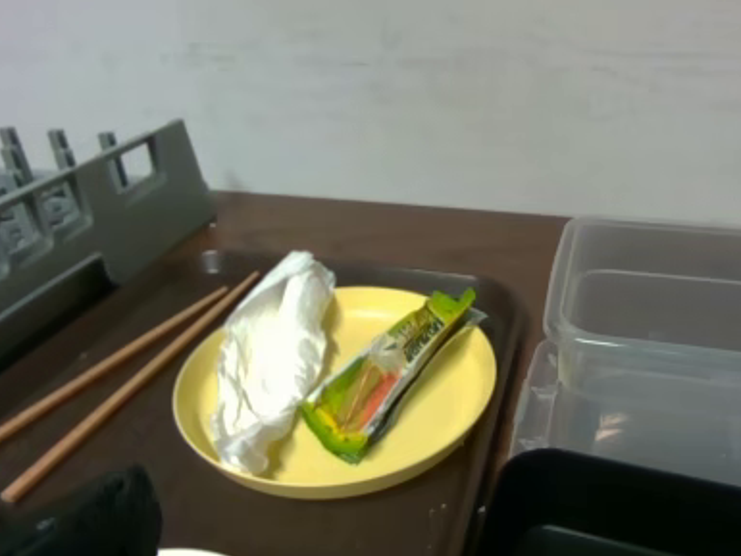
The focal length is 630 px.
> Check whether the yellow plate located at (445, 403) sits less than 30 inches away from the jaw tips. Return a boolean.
True
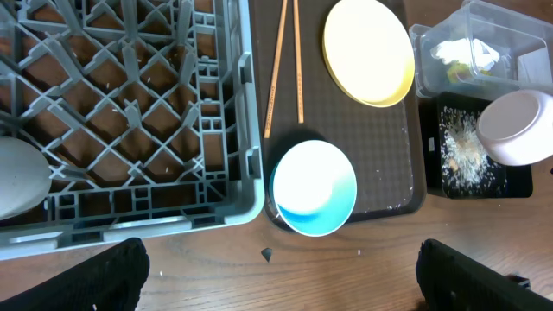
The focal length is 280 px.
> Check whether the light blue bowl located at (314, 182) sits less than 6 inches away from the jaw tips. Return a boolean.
False
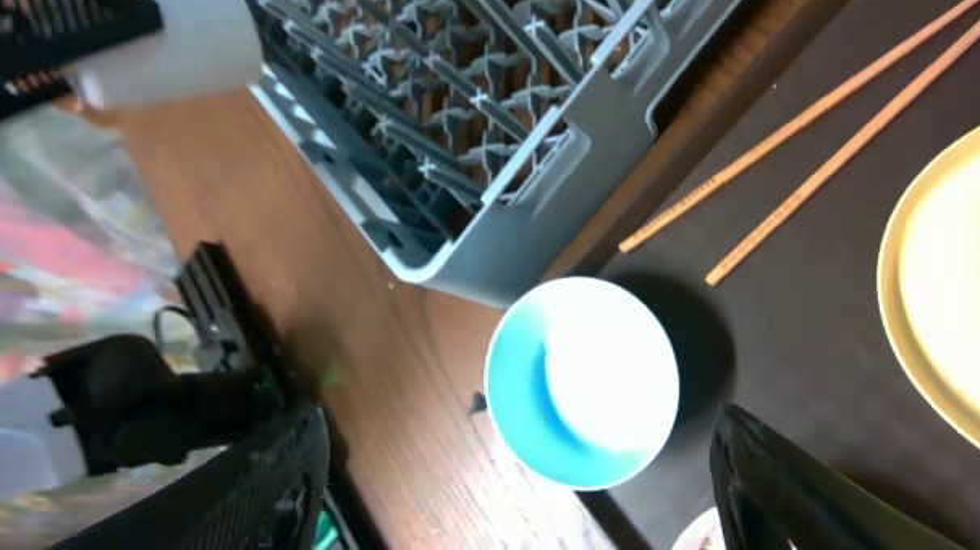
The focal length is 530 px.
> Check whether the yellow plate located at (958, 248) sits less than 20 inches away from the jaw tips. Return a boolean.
True
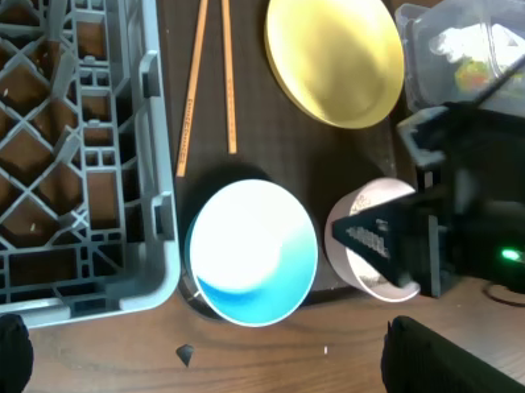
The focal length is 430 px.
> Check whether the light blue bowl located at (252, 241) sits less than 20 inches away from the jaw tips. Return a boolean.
True
